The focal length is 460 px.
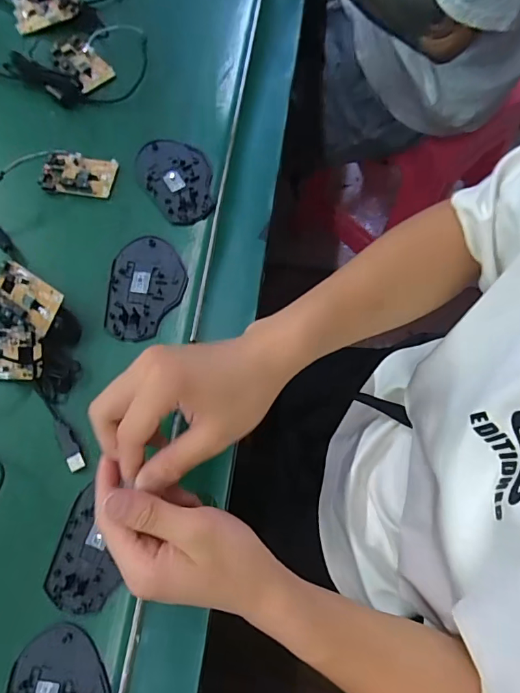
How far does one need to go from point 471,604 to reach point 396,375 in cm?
24.3

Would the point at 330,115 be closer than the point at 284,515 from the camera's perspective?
No

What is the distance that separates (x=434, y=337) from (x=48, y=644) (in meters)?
0.479

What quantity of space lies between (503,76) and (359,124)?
0.225 meters

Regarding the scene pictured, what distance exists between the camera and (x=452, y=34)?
0.580m

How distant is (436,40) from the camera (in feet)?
1.946

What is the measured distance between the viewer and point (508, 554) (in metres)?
0.277

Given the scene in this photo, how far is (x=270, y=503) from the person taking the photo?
0.524 meters

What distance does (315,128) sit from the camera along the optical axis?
3.164 ft

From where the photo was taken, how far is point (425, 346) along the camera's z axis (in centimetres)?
53.4

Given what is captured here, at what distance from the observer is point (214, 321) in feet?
1.458

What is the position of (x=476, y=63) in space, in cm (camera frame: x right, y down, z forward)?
(32.8, -42.8, 72.8)

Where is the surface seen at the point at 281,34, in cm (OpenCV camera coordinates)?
(2.6, -38.4, 58.7)

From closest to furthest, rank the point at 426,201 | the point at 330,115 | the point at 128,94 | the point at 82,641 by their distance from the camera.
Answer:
the point at 82,641 < the point at 128,94 < the point at 330,115 < the point at 426,201

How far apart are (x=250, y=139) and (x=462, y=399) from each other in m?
0.362

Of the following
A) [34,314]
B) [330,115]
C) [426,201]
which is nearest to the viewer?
[34,314]

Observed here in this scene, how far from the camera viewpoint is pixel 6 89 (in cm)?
55.9

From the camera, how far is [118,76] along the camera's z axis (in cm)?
56.3

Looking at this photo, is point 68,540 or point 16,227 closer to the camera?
point 68,540

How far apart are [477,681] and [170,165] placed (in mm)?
529

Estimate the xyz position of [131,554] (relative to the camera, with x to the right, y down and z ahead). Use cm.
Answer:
(-7.7, 12.5, 26.8)

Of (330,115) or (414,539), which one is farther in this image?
(330,115)

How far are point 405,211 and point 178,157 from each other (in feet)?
2.538
